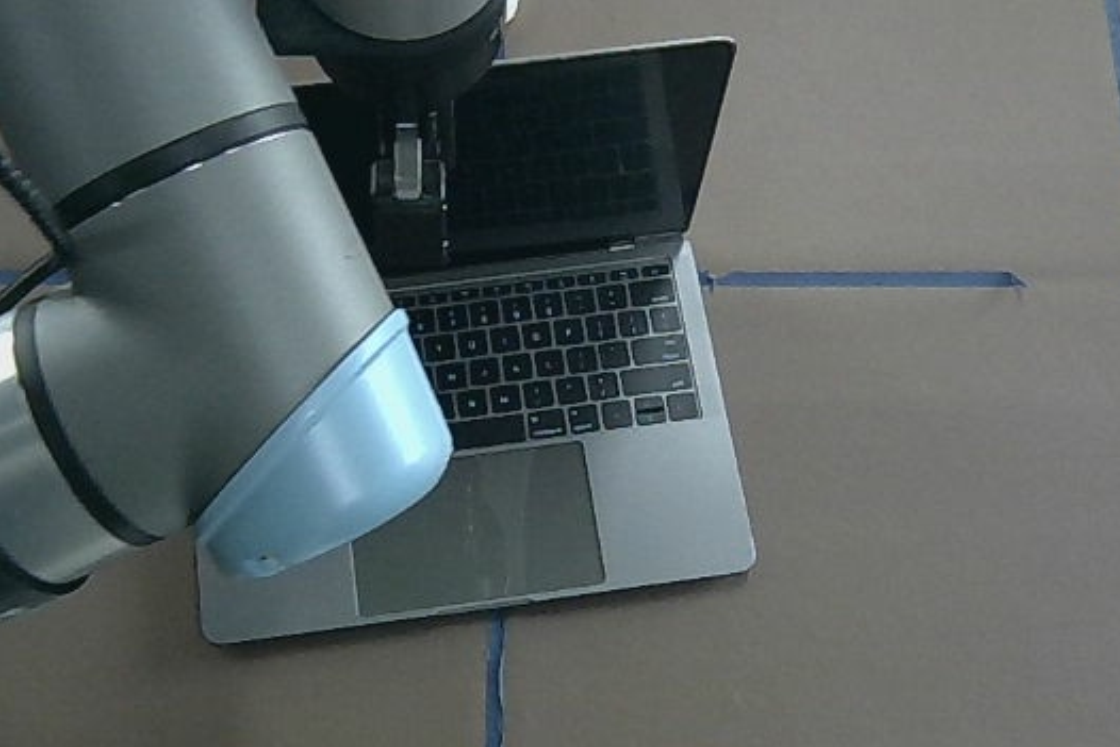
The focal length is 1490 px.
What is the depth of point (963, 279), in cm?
89.9
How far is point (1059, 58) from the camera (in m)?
0.962
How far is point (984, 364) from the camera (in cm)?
88.4
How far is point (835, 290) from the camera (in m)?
0.897
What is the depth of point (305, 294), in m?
0.381
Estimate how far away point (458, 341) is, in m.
0.870
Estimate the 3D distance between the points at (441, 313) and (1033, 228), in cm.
36.6
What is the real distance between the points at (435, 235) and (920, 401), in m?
0.304
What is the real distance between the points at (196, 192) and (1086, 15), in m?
0.781
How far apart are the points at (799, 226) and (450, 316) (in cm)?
22.2
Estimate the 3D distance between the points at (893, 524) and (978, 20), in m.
0.358
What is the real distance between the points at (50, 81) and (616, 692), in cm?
51.9
